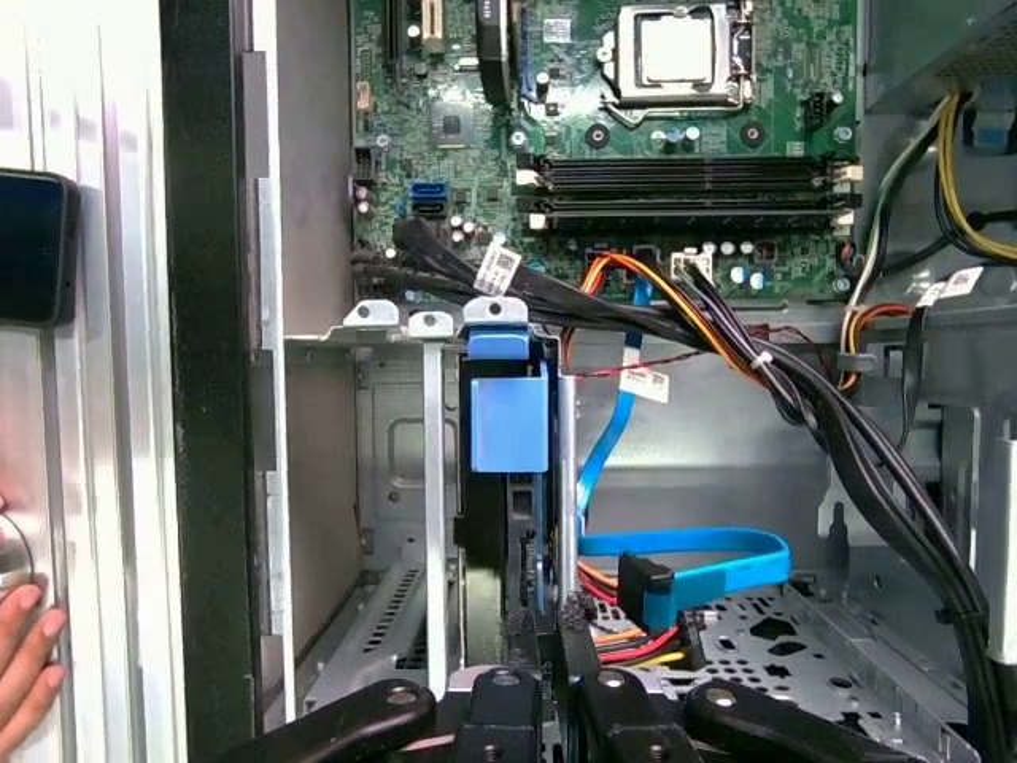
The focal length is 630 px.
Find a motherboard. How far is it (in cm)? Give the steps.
Location: (679, 134)
Opposite edges: (355, 151), (855, 151)
Span in the image = 855 - 355 = 500 px
Actual span: about 24.0 cm
Distance = focal length * actual span / span in the image = 630 * 24.0 / 500 = 30.2 cm
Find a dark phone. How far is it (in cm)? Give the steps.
Location: (40, 202)
Opposite edges: (39, 172), (39, 326)
Span in the image = 326 - 172 = 154 px
Actual span: about 7.9 cm
Distance = focal length * actual span / span in the image = 630 * 7.9 / 154 = 32.3 cm
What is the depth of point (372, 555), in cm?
33.2
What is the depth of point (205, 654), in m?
0.16
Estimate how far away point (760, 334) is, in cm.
31.2
